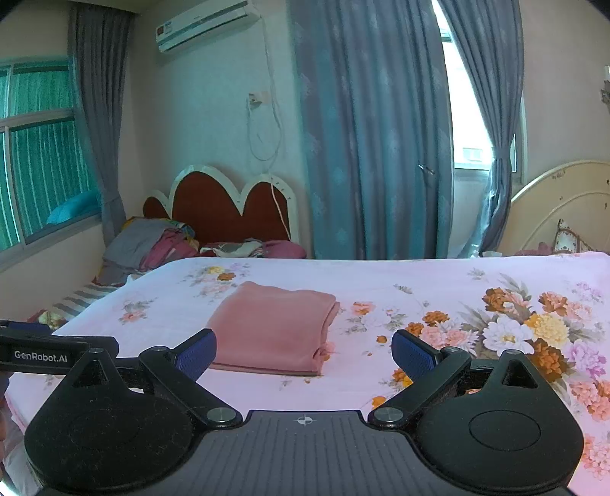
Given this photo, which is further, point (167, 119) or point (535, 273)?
point (167, 119)

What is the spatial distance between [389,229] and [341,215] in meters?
0.30

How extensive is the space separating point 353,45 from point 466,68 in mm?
664

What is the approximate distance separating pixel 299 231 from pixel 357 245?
1.337 ft

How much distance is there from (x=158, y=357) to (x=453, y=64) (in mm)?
1827

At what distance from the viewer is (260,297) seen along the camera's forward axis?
655 mm

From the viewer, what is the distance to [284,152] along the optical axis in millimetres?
1750

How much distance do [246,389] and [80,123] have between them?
7.936 ft

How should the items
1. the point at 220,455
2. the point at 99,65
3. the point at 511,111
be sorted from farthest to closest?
the point at 99,65, the point at 511,111, the point at 220,455

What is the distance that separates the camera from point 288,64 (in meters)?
1.52

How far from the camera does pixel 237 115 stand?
1751 mm

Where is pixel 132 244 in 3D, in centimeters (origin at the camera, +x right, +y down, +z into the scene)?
(-119.3, -12.4, 173.8)

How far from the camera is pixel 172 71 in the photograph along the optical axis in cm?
175.8

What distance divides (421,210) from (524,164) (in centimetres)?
79.9

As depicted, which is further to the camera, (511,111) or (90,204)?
(90,204)

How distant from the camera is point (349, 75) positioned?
1.37 metres

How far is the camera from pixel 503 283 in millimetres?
630

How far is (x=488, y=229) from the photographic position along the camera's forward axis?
4.507 feet

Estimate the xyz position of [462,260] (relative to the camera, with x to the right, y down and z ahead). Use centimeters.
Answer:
(49.6, -0.5, 78.2)

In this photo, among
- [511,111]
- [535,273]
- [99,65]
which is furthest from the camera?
[99,65]

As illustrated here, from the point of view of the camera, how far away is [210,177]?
6.295 ft

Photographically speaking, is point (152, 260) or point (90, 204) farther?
point (90, 204)

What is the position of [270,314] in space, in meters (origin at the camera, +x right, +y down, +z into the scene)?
(-0.067, 0.111, 0.593)
